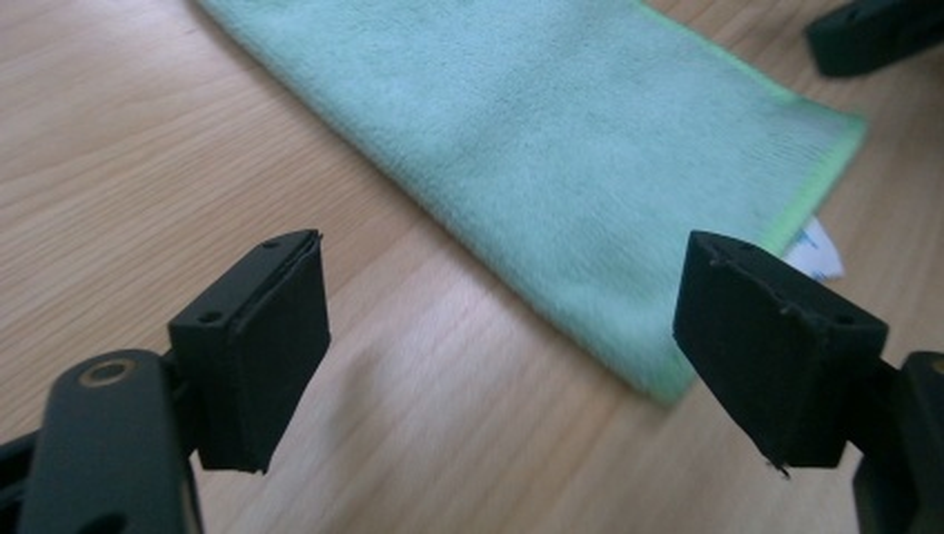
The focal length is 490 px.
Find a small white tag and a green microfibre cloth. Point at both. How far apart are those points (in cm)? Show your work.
Small white tag: pixel (813, 259), depth ≈ 14.3 cm
Green microfibre cloth: pixel (575, 130), depth ≈ 15.6 cm
Offset in the image plane ≈ 8.0 cm
Depth offset = 15.6 - 14.3 = 1.3 cm
Straight-line distance = √(offset in the image plane² + depth offset²) = √(8.0² + 1.3²) = 8.1 cm
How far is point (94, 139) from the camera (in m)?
0.155
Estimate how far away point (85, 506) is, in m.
0.047
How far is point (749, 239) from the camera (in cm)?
13.6
